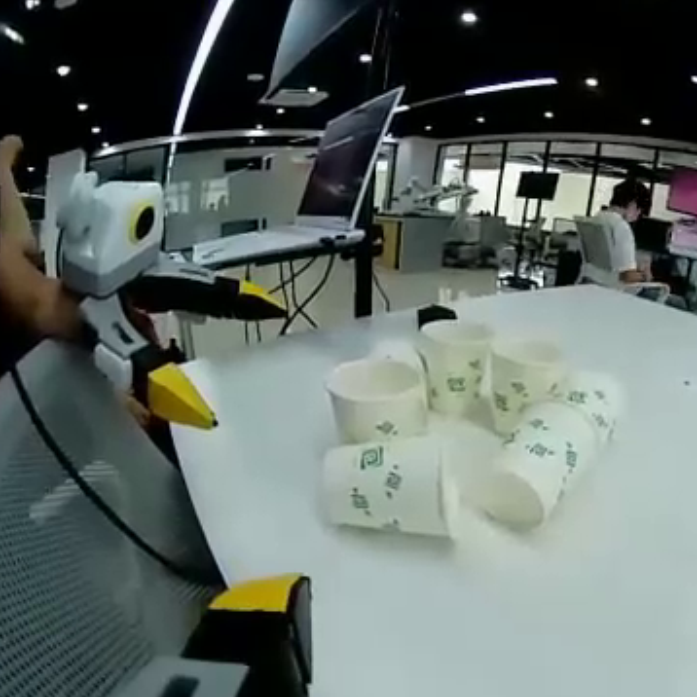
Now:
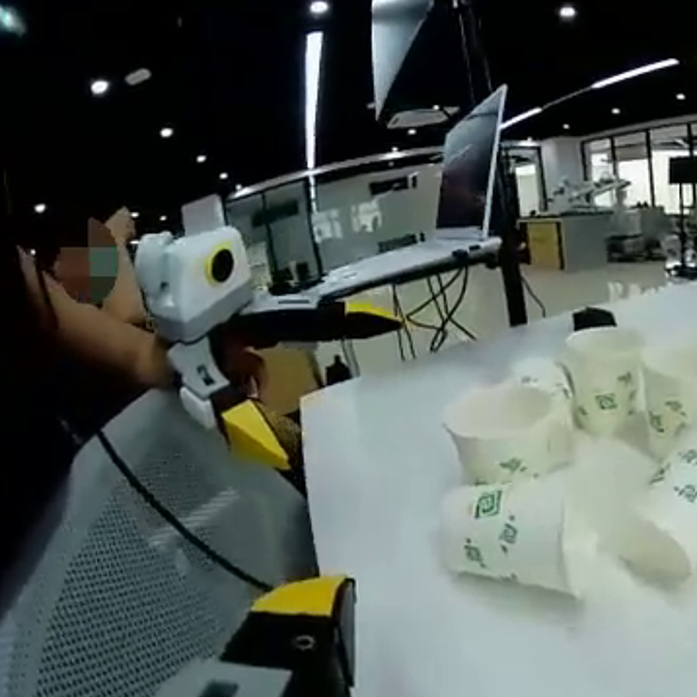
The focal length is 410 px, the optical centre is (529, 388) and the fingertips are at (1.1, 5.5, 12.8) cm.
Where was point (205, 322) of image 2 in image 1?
[117, 278]
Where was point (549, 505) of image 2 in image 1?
[428, 457]
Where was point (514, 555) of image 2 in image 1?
[398, 501]
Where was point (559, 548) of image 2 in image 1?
[439, 494]
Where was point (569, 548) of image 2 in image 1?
[446, 495]
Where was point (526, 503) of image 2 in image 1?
[407, 455]
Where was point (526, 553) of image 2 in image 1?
[407, 501]
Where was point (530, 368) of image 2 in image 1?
[391, 349]
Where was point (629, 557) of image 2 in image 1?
[489, 508]
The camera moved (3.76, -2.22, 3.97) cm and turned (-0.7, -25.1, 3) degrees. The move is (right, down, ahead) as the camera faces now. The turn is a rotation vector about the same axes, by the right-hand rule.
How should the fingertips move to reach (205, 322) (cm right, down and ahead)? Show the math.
Same point in image 1: (117, 278)
Lens distortion: too large to triangulate
Depth ≈ 20.6 cm
Right of the camera ≈ -21.4 cm
Down from the camera ≈ -4.4 cm
Offset = (right, down, depth) − fingertips = (-21.4, -4.4, 20.6) − (1.1, 5.5, 12.8) = (-22.5, -9.9, 7.8) cm
Between the fingers? no
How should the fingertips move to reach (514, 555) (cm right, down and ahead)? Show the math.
Same point in image 1: (398, 501)
Lens distortion: too large to triangulate
Depth ≈ 20.2 cm
Right of the camera ≈ -0.8 cm
Down from the camera ≈ 8.7 cm
Offset = (right, down, depth) − fingertips = (-0.8, 8.7, 20.2) − (1.1, 5.5, 12.8) = (-1.9, 3.2, 7.4) cm
Between the fingers? no
